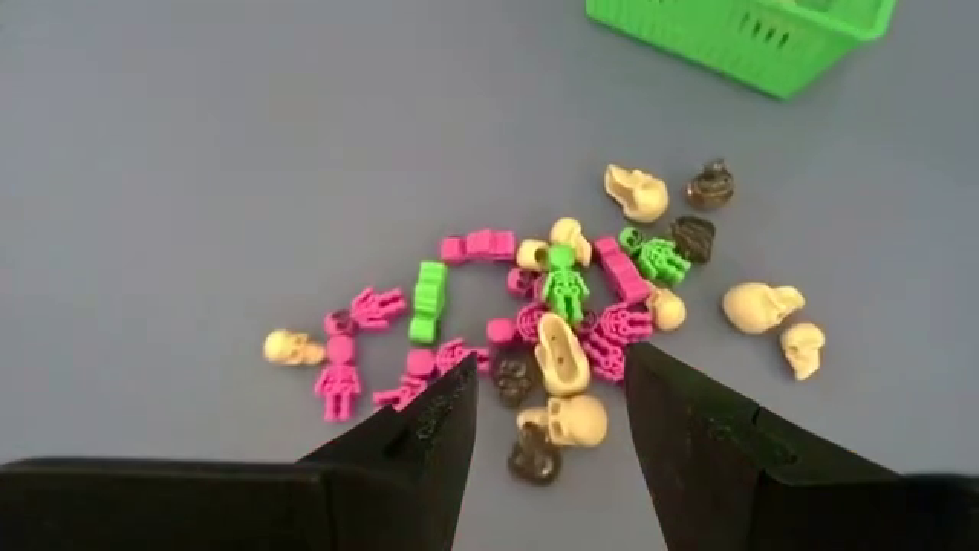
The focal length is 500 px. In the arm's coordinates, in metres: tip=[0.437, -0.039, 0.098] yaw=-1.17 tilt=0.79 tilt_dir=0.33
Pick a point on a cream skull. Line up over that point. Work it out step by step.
Cream skull: pixel (577, 421)
Spot straight below the gripper: (502, 434)
Offset right in the image ≈ 0.027 m
Offset up in the image ≈ 0.003 m
Image right, in the arm's axes = (cos(yaw), sin(yaw)) = (cos(-1.17), sin(-1.17)) = (0.390, -0.921)
Image up, in the arm's axes = (-sin(yaw), cos(yaw)) = (0.921, 0.390)
Move = offset right × image right + offset up × image up = 0.027 × (0.390, -0.921) + 0.003 × (0.921, 0.390) = (0.013, -0.024) m
Target = tip + move = (0.437, -0.039) + (0.013, -0.024) = (0.450, -0.063) m
Distance to move = √(0.013² + (-0.024)²) = 0.027 m
Already lined up (within 0.02 m)? 0.027 ≥ 0.02, so no
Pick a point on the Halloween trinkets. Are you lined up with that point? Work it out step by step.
Halloween trinkets: pixel (559, 323)
Spot straight below the gripper: (502, 434)
Offset right in the image ≈ 0.021 m
Offset up in the image ≈ 0.039 m
Image right, in the arm's axes = (cos(yaw), sin(yaw)) = (cos(-1.17), sin(-1.17)) = (0.390, -0.921)
Image up, in the arm's axes = (-sin(yaw), cos(yaw)) = (0.921, 0.390)
Move = offset right × image right + offset up × image up = 0.021 × (0.390, -0.921) + 0.039 × (0.921, 0.390) = (0.044, -0.004) m
Target = tip + move = (0.437, -0.039) + (0.044, -0.004) = (0.481, -0.043) m
Distance to move = √(0.044² + (-0.004)²) = 0.044 m
Lined up (within 0.02 m)? 0.044 ≥ 0.02, so no
